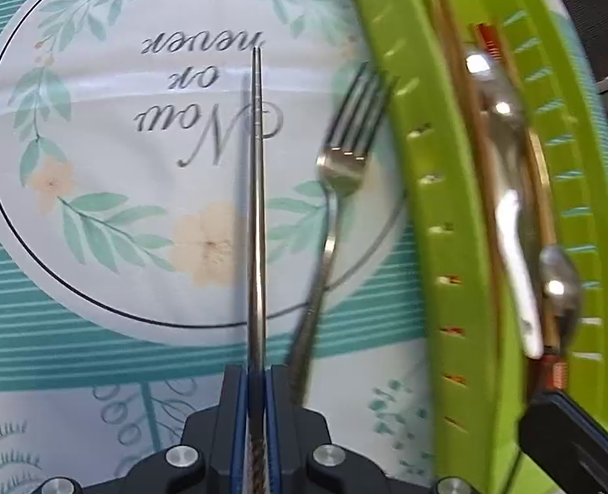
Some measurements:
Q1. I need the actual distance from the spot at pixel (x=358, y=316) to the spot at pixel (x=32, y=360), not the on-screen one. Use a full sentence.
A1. In the real scene, the spot at pixel (x=358, y=316) and the spot at pixel (x=32, y=360) are separated by 13.2 centimetres, point to point.

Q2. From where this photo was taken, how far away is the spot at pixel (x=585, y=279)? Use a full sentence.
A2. In this image, the depth of the spot at pixel (x=585, y=279) is roughly 18.8 centimetres.

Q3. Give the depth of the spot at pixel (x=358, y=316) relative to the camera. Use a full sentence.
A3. The range from the camera to the spot at pixel (x=358, y=316) is 16.6 centimetres.

